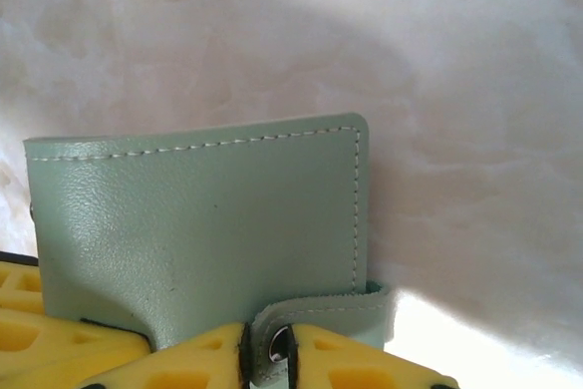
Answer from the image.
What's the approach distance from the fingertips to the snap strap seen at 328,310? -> ~6 mm
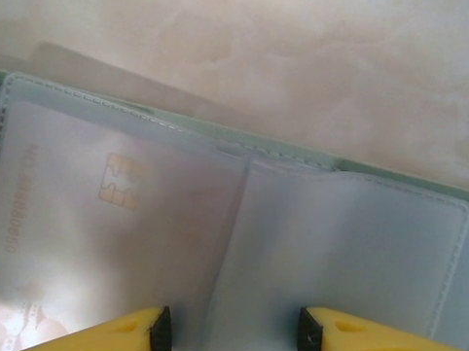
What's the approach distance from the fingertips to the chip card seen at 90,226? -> ~7 mm
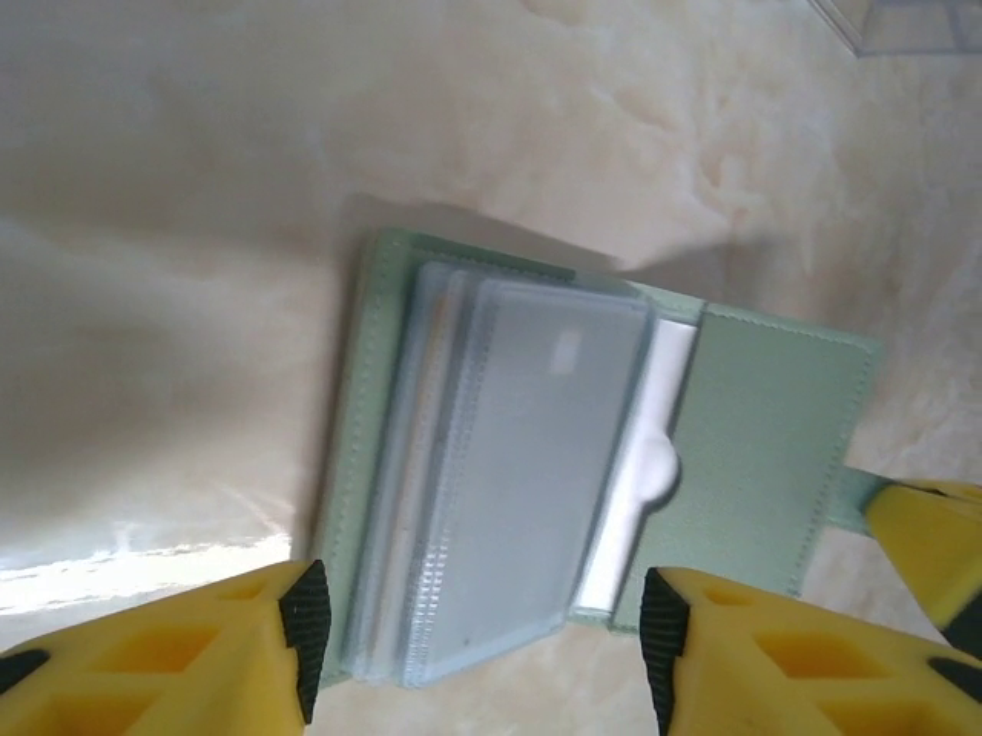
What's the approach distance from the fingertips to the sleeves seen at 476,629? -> ~36 mm
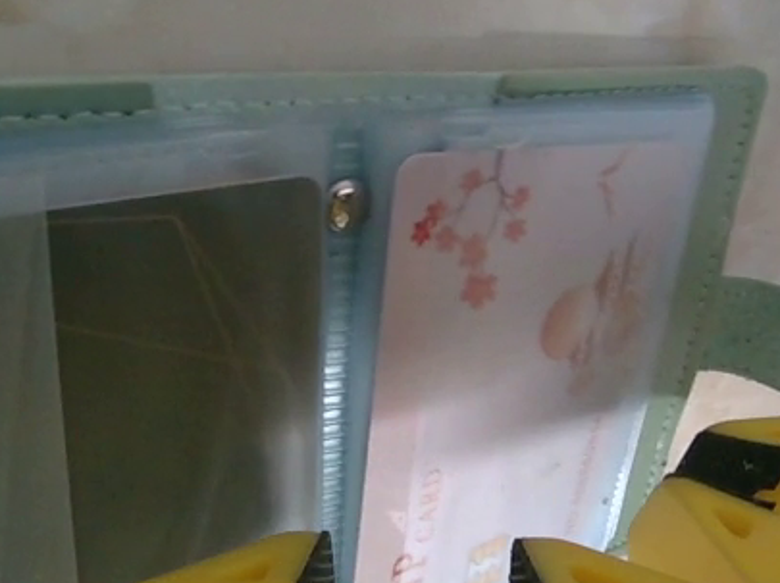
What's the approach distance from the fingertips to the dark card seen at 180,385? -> ~5 mm
